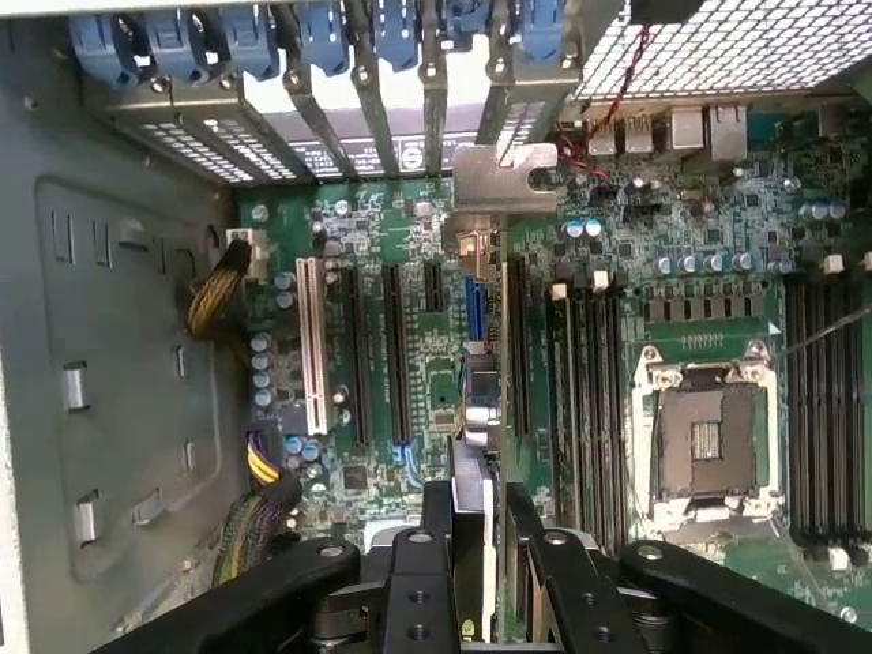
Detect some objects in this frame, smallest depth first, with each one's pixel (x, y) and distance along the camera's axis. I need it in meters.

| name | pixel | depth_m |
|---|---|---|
| blue plastic clip | [101, 45] | 0.142 |
| blue plastic clip | [250, 34] | 0.143 |
| blue plastic clip | [541, 21] | 0.144 |
| blue plastic clip | [394, 26] | 0.144 |
| blue plastic clip | [323, 33] | 0.144 |
| blue plastic clip | [177, 47] | 0.144 |
| red wire | [577, 153] | 0.257 |
| white PCI slot | [309, 271] | 0.257 |
| blue plastic clip | [397, 451] | 0.262 |
| black RAM slot | [433, 286] | 0.263 |
| black RAM slot | [518, 308] | 0.266 |
| black RAM slot | [394, 331] | 0.267 |
| black RAM slot | [354, 319] | 0.268 |
| black RAM slot | [559, 399] | 0.271 |
| green motherboard | [656, 394] | 0.272 |
| black RAM slot | [826, 376] | 0.274 |
| CPU socket | [705, 444] | 0.275 |

